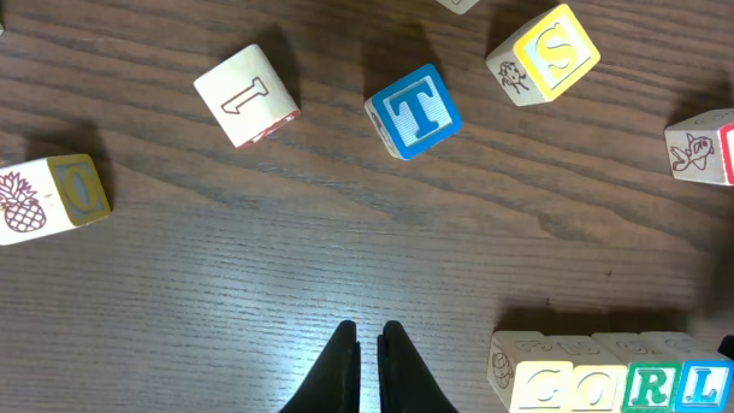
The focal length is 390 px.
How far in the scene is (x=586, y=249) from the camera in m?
0.215

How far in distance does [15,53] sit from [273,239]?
0.139 meters

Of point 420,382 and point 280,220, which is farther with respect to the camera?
point 280,220

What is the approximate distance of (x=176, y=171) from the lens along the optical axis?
185 mm

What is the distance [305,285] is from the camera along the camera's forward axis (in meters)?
0.202

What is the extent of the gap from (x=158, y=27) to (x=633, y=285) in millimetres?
281

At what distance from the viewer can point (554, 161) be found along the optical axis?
0.668 feet

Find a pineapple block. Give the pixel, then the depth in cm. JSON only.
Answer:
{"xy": [45, 199], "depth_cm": 15.3}

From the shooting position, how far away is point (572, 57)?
16.5 centimetres

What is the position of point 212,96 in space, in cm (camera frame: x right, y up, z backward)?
(-6.1, 4.3, -15.3)

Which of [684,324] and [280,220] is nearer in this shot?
[280,220]

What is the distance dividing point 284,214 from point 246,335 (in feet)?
0.221

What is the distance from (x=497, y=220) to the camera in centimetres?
20.6

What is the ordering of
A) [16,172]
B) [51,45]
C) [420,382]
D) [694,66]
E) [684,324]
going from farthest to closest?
[684,324]
[694,66]
[51,45]
[16,172]
[420,382]

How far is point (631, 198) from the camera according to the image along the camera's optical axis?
212 millimetres

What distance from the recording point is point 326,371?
0.068 m

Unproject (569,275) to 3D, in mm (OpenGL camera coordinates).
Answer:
(113, -38, -216)

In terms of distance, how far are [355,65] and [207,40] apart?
0.068 m
